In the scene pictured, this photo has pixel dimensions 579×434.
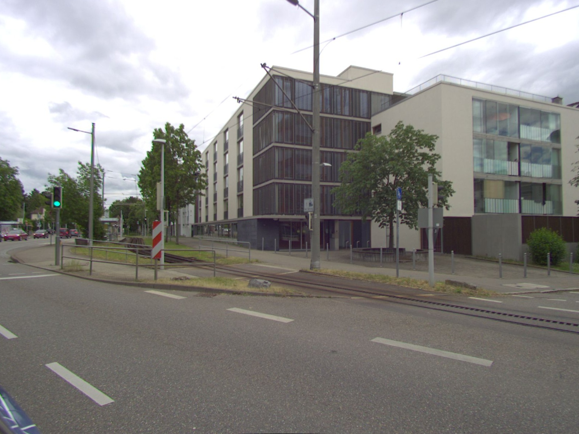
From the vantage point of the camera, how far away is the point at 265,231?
1054 inches

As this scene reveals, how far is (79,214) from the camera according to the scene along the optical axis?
31.5 meters

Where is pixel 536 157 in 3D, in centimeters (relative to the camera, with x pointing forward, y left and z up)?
(2899, -1961, 456)

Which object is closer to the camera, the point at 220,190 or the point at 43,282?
the point at 43,282

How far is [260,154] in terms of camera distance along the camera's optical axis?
99.1 ft

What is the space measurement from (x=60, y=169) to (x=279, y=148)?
63.9 feet

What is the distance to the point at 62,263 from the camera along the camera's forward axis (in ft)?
47.1

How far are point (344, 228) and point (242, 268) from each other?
18583mm

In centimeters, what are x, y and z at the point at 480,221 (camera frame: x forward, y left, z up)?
(2086, -1092, -24)

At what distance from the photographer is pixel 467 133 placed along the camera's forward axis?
80.0 ft

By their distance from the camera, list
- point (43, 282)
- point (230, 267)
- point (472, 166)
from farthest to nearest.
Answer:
1. point (472, 166)
2. point (230, 267)
3. point (43, 282)

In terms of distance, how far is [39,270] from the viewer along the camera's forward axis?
11.9 metres

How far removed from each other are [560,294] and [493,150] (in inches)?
819

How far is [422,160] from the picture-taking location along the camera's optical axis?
67.6 feet

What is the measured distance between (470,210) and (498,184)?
11.1 ft

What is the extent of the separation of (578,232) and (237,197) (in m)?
27.6

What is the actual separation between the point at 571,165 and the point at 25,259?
36614 mm

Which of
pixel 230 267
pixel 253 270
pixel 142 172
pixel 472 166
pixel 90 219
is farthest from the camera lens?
pixel 142 172

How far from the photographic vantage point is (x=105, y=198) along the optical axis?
35.4 m

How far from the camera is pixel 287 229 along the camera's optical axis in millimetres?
33344

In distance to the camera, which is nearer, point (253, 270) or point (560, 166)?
point (253, 270)

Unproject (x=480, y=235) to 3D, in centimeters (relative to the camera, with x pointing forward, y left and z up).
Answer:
(2082, -1093, -103)

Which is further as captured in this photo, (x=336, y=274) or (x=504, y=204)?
(x=504, y=204)
